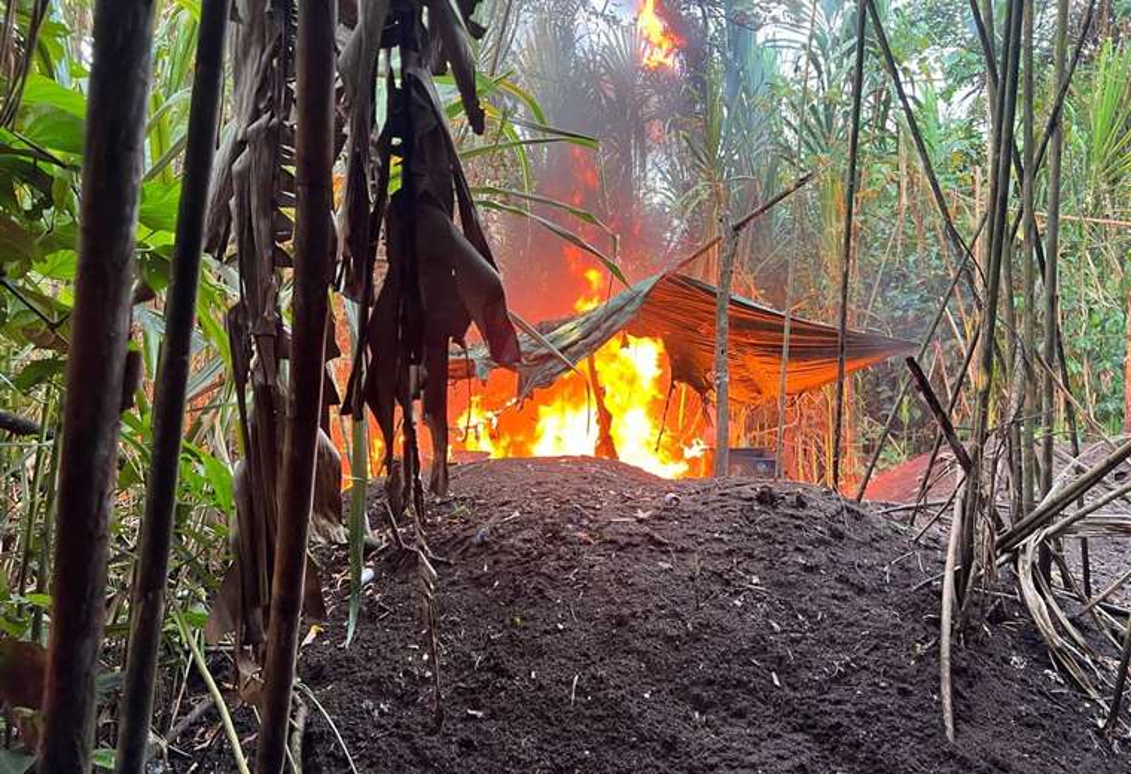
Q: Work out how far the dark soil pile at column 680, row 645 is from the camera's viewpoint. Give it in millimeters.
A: 4297 millimeters
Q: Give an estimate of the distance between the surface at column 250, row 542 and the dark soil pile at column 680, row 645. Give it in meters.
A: 2.215 meters
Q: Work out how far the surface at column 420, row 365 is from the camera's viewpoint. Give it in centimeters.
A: 282.1 centimeters
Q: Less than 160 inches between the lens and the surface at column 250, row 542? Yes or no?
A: yes
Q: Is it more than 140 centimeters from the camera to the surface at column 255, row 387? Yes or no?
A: yes
